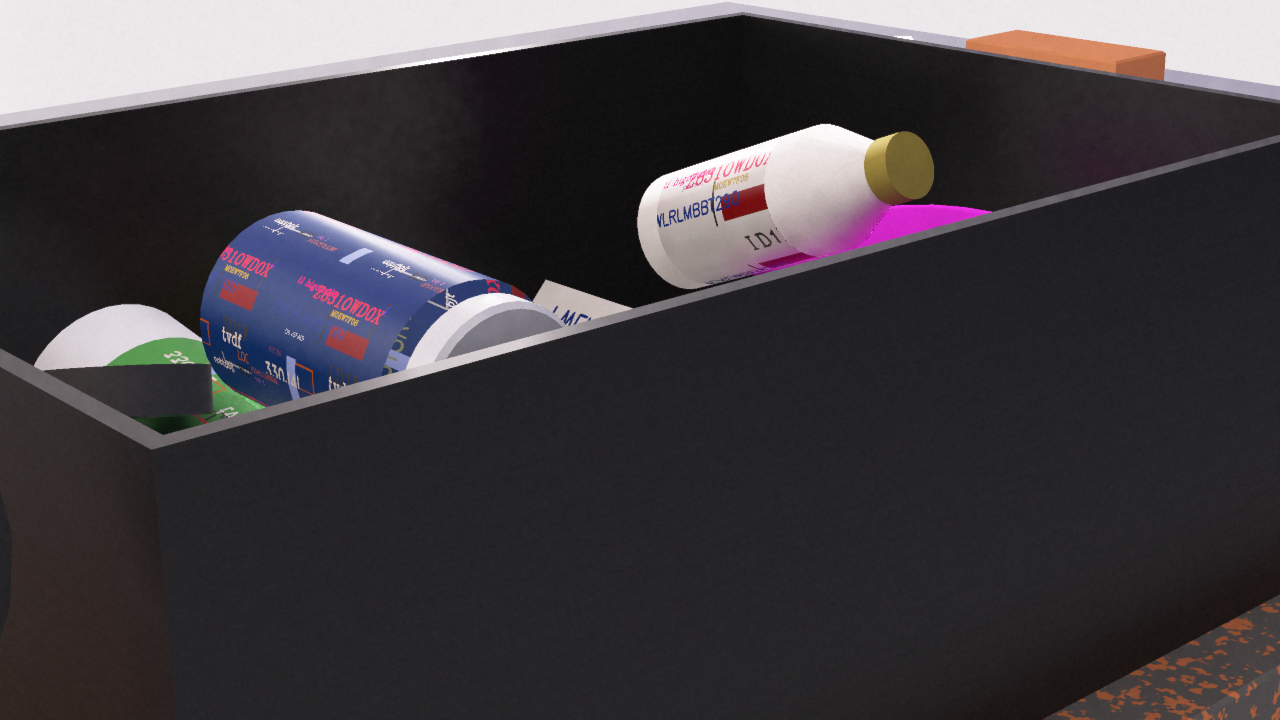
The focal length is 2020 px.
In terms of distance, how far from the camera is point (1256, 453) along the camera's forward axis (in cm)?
89.4

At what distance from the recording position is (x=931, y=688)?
2.531 feet

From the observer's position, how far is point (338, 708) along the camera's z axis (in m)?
0.579

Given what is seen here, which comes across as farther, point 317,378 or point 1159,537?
point 1159,537

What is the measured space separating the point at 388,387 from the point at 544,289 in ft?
1.583

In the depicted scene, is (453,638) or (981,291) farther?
(981,291)

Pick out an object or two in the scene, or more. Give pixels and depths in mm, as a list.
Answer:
- bottle [778,203]: 900 mm

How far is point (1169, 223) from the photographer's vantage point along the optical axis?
0.804m

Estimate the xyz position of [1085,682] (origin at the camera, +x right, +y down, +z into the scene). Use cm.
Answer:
(18.6, 13.5, 84.4)

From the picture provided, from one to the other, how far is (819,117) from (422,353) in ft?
1.828

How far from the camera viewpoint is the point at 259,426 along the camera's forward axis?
538 millimetres

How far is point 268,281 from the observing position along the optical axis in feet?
2.243

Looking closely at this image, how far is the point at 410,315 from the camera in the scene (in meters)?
0.634

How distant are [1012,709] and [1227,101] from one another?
12.38 inches

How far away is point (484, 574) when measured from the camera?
604 millimetres

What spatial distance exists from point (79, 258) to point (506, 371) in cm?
40.1

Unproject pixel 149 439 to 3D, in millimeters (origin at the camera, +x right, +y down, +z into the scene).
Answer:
(-127, 21, 525)

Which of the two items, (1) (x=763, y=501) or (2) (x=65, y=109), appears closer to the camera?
(1) (x=763, y=501)
